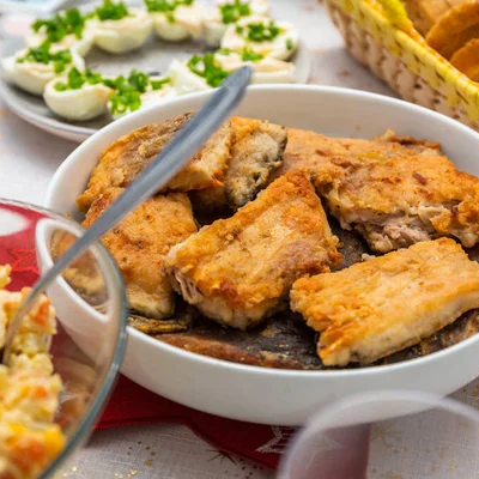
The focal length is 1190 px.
[request] How far is the red napkin at <139, 398> from the breaded fish piece at <398, 191>?
[reply] Roughly 18.1 cm.
[request] Pick the farther one: the red napkin or the deviled egg at <38, 66>.
[reply] The deviled egg.
[request] longest dimension the deviled egg at <38, 66>
[reply] Roughly 5.9 cm.
